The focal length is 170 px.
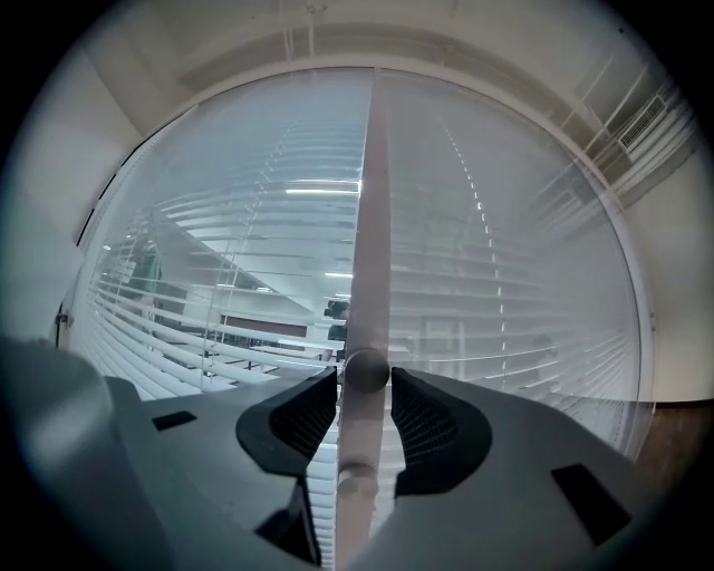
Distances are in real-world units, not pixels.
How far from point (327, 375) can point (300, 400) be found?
0.028 metres

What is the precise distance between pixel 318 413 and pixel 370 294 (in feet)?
0.298

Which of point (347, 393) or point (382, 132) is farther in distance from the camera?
point (382, 132)

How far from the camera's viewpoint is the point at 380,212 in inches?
6.28

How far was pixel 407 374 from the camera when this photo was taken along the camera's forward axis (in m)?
0.093

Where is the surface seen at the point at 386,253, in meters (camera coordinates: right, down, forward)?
(0.026, -0.027, 0.146)

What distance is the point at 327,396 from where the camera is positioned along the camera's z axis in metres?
0.093

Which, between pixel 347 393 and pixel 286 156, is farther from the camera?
pixel 286 156

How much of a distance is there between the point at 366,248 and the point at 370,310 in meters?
0.055

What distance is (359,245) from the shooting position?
148mm

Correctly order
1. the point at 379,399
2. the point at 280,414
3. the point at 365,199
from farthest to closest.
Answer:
the point at 365,199
the point at 379,399
the point at 280,414

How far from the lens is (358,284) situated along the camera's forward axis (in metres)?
0.137

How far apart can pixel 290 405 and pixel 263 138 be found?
40.9 cm

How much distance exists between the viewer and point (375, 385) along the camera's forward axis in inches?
4.35

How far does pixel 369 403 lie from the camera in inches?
4.43

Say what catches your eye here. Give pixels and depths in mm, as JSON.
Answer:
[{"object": "knob", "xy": [365, 368], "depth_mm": 111}]

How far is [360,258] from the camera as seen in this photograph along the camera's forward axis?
0.473 ft

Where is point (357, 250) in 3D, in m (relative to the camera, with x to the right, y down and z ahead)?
(0.000, -0.030, 0.144)
